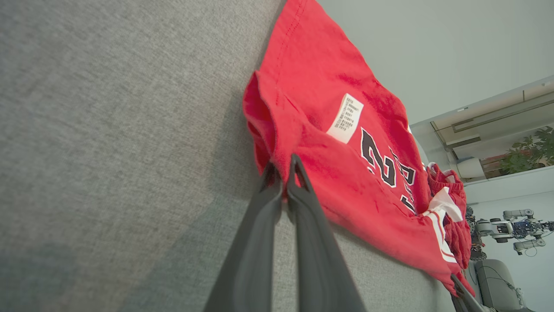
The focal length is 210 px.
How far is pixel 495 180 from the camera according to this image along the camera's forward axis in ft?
7.661

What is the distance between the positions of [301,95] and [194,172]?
0.326 ft

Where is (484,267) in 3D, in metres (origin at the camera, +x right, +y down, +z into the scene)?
(2.271, 1.296, 2.164)

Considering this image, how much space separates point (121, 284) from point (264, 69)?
0.135m

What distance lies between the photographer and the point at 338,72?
21.1cm

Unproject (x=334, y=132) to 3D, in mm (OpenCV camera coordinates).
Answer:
(50, -14, 183)

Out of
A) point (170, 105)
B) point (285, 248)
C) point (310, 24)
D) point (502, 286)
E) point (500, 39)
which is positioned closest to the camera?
point (170, 105)

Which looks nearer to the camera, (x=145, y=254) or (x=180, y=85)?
(x=145, y=254)

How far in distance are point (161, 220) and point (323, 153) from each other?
0.104 meters

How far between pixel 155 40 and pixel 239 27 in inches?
2.46

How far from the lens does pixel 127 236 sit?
81 mm

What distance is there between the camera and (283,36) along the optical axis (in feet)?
0.551

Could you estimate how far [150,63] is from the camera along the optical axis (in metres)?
0.098

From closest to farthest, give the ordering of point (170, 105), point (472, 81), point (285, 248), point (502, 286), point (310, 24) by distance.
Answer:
1. point (170, 105)
2. point (285, 248)
3. point (310, 24)
4. point (472, 81)
5. point (502, 286)

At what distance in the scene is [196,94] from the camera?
0.109 m

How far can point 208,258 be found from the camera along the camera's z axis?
10.0cm

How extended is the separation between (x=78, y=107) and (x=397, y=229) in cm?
25.6

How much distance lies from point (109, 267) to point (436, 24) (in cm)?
78.6

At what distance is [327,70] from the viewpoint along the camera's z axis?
199 mm

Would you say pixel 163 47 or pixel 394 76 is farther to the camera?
pixel 394 76

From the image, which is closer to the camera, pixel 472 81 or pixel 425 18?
pixel 425 18

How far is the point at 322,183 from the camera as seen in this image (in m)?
0.149

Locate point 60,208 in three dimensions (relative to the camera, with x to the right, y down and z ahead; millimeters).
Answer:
(-75, 21, 69)
